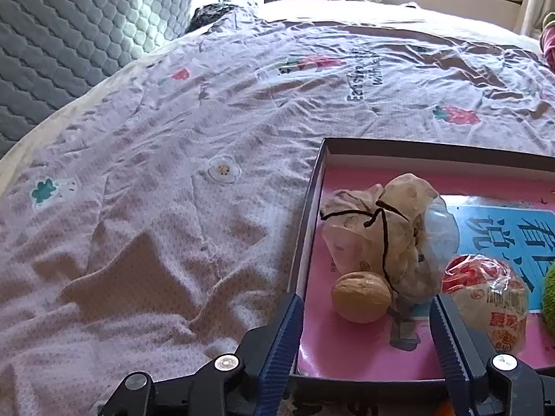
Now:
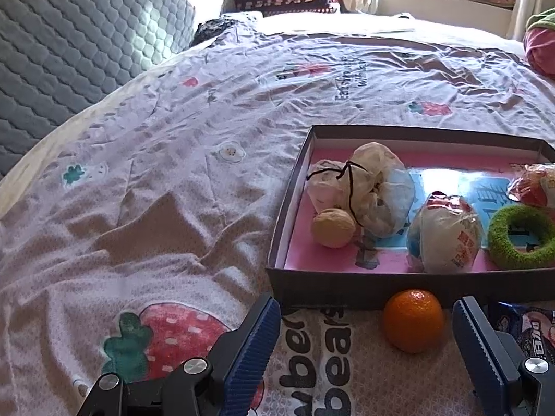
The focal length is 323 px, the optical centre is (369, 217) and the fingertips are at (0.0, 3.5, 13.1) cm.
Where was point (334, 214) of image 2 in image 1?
[364, 283]
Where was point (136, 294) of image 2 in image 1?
[112, 376]
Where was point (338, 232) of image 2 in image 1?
[370, 308]
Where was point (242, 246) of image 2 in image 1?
[241, 311]
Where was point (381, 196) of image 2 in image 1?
[420, 250]
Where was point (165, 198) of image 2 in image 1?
[141, 239]
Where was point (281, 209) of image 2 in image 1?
[293, 263]
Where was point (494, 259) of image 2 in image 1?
[553, 332]
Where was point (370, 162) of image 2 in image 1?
[405, 200]
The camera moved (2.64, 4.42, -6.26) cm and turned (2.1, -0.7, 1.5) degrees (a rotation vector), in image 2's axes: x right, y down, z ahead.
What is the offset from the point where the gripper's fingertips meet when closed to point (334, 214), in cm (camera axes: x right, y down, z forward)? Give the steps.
Match in image 1: (364, 283)
Lens distortion: small
With the camera's turn undone = (364, 283) rotated by (-2.1, 0.7, -1.5) degrees = (370, 295)
Parallax in y = 295 - 214 = 81 px
Pixels from centre = 295 - 217 = 78 px
Depth = (focal length * move down - pixels from centre * move ahead) / parallax = (323 * 4.42 - 78 * (-6.26)) / 81 = (1427.66 - (-488.28)) / 81 = 1915.94 / 81 = 23.7 cm
Right of the camera = (x - centre x) * depth / focal length = (334 - 369) * 23.7 / 323 = -2.6 cm
Down from the camera = (y - centre y) * depth / focal length = (214 - 217) * 23.7 / 323 = -0.2 cm
From the fingertips = (right, down, depth) - fingertips = (-2.6, -0.2, 23.7) - (0.0, 3.5, 13.1) = (-2.6, -3.7, 10.6) cm
Between the fingers? no
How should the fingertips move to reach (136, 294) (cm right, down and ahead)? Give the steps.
Match in image 1: (112, 376)
Lens distortion: too large to triangulate
Estimated depth ≈ 18.7 cm
Right of the camera ≈ -17.2 cm
Down from the camera ≈ 5.6 cm
From the fingertips = (right, down, depth) - fingertips = (-17.2, 5.6, 18.7) - (0.0, 3.5, 13.1) = (-17.2, 2.1, 5.6) cm
Between the fingers? no
